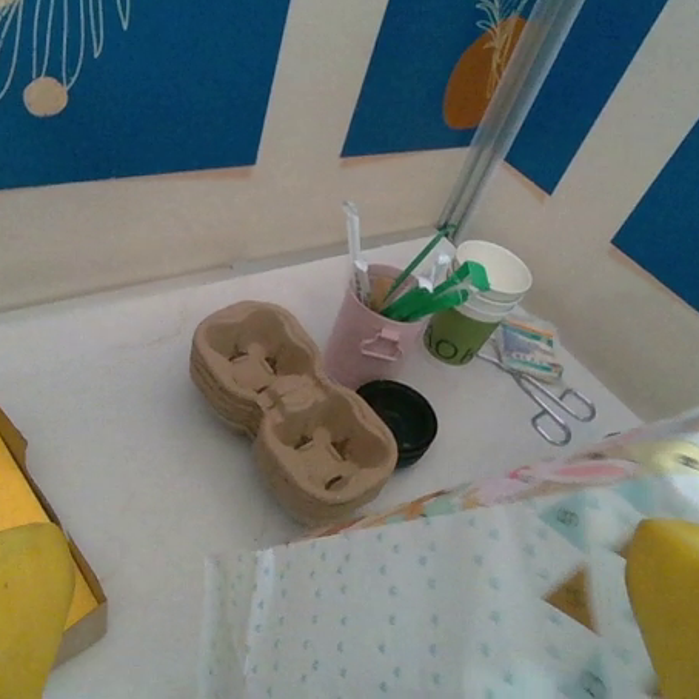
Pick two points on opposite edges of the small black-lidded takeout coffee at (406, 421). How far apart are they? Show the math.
Real size: about 8.6 cm
Edges: (383, 380), (424, 453)
Apparent size = sqrt((424 - 383)^2 + (453 - 380)^2) = 84 px
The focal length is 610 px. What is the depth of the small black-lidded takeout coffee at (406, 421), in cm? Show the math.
Distance from the camera = focal length * real size / apparent size = 610 * 8.6 / 84 = 62.5 cm
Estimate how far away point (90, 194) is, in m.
0.602
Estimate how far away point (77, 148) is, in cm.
56.2
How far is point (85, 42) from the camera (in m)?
0.501
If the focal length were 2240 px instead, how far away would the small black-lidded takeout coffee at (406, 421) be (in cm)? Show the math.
Distance from the camera = focal length * real size / apparent size = 2240 * 8.6 / 84 = 229.3 cm
